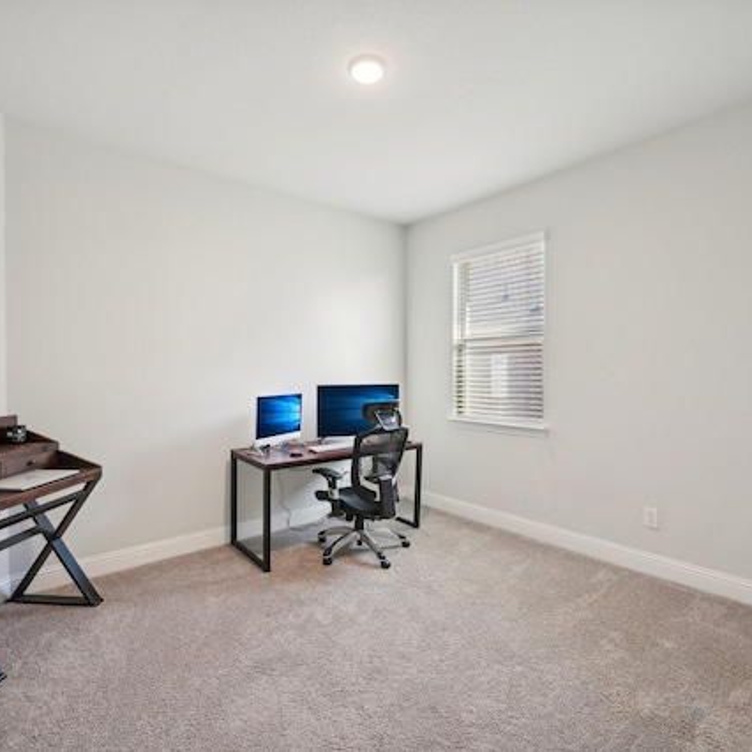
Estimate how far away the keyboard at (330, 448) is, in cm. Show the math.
Endpoints: (308, 450), (353, 443)
Actual size ≈ 33.6 cm
Size in the image = √((353 - 308)² + (450 - 443)²) = 46 px
Focal length ≈ 470 px
Depth = focal length × actual size / size in the image = 470 × 33.6 / 46 = 343.3 cm
